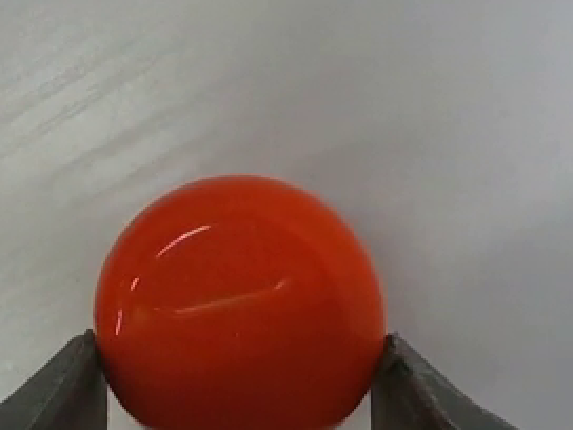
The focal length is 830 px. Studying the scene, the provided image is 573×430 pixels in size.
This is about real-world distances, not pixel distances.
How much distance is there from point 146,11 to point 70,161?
34mm

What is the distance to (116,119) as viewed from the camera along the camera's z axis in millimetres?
165

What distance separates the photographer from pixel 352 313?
0.132 m

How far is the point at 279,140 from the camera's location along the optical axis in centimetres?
16.5

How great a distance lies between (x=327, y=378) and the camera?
0.131 meters

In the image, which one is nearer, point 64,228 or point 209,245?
point 209,245

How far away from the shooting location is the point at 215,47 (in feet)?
0.544

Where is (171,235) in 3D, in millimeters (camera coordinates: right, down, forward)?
(-18, 3, 130)

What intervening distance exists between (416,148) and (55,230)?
2.91 inches

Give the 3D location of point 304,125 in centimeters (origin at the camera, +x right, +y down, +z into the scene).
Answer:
(0.3, -1.8, 16.6)

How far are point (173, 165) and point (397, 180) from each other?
45mm

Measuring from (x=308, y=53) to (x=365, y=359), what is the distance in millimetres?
65

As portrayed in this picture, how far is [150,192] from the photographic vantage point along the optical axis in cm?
16.5

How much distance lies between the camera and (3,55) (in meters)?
0.165

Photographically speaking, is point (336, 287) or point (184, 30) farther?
point (184, 30)

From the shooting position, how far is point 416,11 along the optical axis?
0.547 feet

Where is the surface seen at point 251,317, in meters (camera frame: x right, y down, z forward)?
(-0.006, 0.016, 0.128)

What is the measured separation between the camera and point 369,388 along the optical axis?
0.140m

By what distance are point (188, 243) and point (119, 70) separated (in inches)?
2.05

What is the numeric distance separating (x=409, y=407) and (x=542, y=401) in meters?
0.064

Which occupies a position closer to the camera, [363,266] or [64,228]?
[363,266]
